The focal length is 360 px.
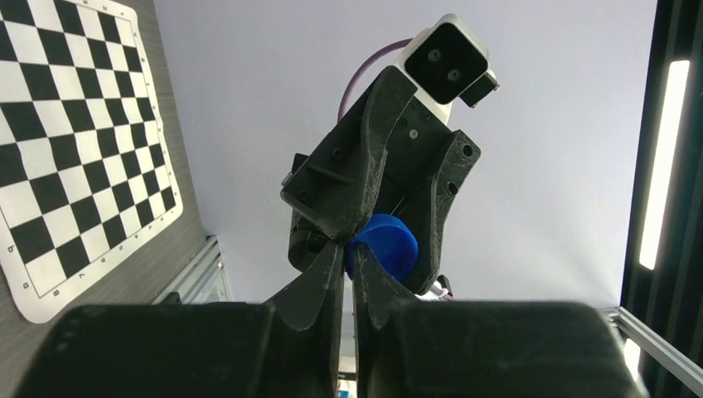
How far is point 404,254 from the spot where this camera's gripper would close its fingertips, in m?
0.025

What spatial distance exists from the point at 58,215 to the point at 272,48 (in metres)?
0.446

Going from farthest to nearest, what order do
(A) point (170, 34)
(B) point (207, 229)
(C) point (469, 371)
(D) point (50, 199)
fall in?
(B) point (207, 229) > (A) point (170, 34) > (D) point (50, 199) > (C) point (469, 371)

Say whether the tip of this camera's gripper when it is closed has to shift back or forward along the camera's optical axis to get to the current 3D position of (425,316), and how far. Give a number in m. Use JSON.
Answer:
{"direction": "back", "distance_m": 0.116}

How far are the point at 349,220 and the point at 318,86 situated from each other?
0.599 metres

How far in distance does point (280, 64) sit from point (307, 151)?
172 millimetres

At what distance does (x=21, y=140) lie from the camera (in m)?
0.345

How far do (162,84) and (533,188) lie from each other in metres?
0.752

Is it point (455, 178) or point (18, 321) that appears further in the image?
point (18, 321)

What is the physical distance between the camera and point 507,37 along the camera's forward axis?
667mm

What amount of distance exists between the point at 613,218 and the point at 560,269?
15.5cm

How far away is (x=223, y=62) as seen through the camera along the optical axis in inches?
26.35

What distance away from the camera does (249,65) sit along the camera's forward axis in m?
0.673

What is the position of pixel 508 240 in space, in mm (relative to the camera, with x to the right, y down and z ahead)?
(347, 89, 788)

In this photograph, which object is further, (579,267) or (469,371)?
(579,267)

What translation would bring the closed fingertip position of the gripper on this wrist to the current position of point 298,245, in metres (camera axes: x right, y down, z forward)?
(-0.045, 0.023, 0.179)

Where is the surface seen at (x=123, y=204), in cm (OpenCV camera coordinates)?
(-31.3, 0.6, 48.8)

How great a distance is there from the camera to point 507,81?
2.264ft

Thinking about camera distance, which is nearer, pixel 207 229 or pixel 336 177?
pixel 336 177

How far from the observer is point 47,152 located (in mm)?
372

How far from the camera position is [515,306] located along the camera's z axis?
34 mm

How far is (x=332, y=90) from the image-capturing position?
0.691m

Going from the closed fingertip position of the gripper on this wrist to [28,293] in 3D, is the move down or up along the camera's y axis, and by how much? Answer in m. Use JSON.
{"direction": "down", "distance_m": 0.070}

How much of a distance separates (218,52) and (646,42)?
80.5 centimetres

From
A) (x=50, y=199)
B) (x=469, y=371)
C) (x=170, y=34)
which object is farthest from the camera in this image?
(x=170, y=34)

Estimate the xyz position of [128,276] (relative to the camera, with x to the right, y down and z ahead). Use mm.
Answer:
(-305, 105, 485)

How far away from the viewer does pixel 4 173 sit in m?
0.325
